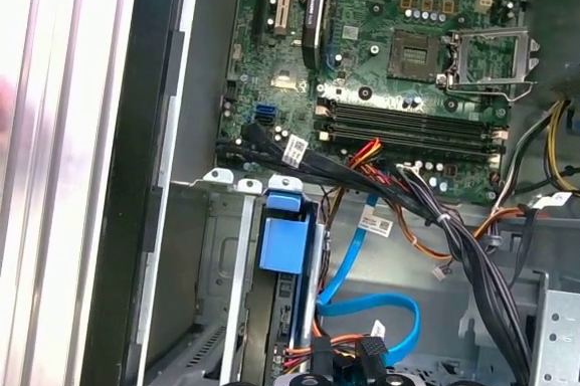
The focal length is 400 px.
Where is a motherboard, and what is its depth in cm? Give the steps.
Position in the image: (403, 50)
Edge pixels: (233, 38), (527, 84)
Apparent size = sqrt((527 - 233)**2 + (84 - 38)**2) = 298 px
Actual size ~ 24.8 cm
Depth = focal length * actual size / apparent size = 400 * 24.8 / 298 = 33.3 cm
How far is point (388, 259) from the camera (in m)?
0.357
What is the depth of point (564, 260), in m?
0.239
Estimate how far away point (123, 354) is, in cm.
18.4
